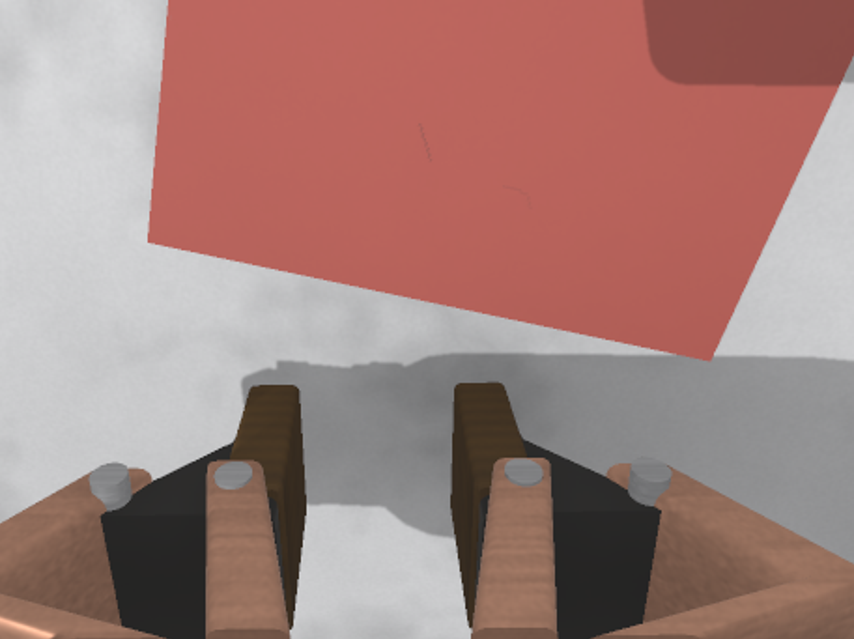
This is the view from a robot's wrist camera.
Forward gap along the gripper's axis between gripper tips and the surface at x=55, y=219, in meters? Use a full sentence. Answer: Along the gripper's pointing direction, the surface at x=55, y=219 lies ahead of the fingertips by 0.008 meters.
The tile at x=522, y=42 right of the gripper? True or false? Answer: True.
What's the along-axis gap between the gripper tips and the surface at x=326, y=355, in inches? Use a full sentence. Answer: To be level with the surface at x=326, y=355, the gripper must still advance 0.2 inches.
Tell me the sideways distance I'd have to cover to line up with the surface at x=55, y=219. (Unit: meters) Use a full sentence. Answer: The off-center distance of the surface at x=55, y=219 from the gripper centerline is 0.048 meters left.
